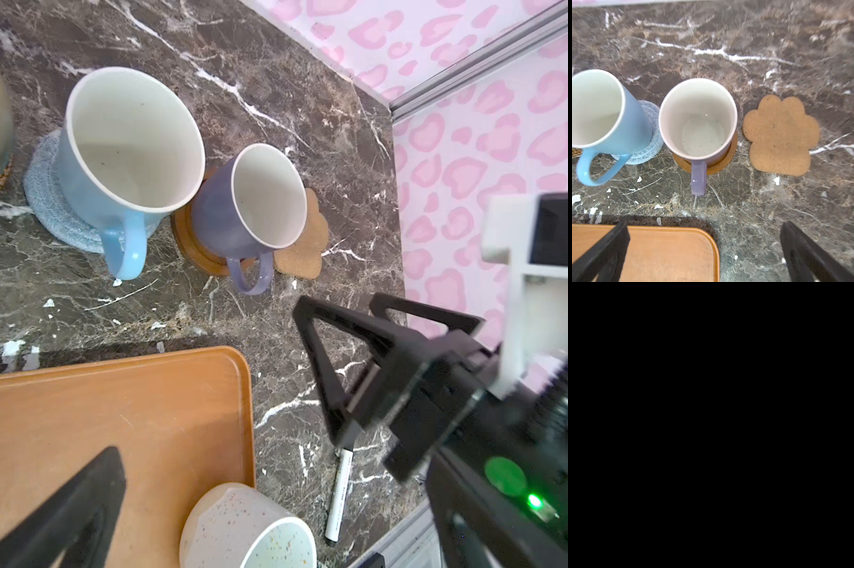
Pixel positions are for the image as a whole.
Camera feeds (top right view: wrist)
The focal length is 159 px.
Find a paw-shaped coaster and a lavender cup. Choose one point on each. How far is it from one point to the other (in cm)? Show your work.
Paw-shaped coaster: pixel (782, 134), depth ~ 25.0 cm
Lavender cup: pixel (699, 122), depth ~ 26.5 cm
Difference across the image ~ 13.2 cm
Depth difference = 26.5 - 25.0 = 1.5 cm
Straight-line distance = sqrt(difference across the image**2 + depth difference**2) = sqrt(13.2**2 + 1.5**2) = 13.3 cm
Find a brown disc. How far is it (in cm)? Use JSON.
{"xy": [723, 163], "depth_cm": 24.3}
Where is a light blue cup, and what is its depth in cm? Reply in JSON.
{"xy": [593, 112], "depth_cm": 21.5}
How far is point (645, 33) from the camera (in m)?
0.32
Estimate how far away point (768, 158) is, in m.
0.24
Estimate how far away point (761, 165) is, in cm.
24.2
